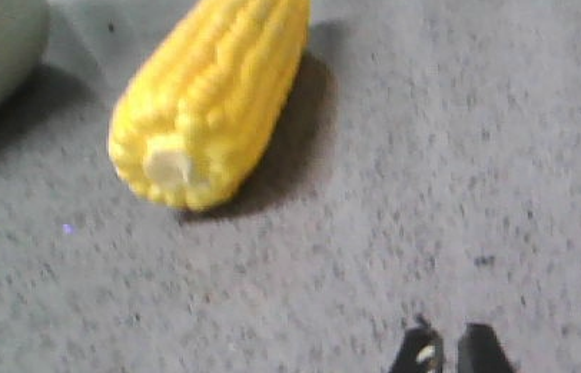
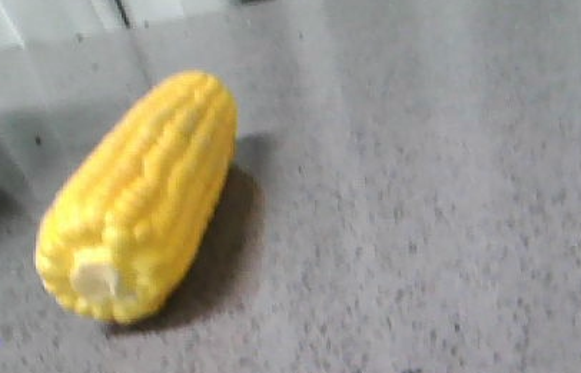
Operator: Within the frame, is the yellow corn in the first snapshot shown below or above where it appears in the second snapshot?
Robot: Above.
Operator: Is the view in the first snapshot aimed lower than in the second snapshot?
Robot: Yes.
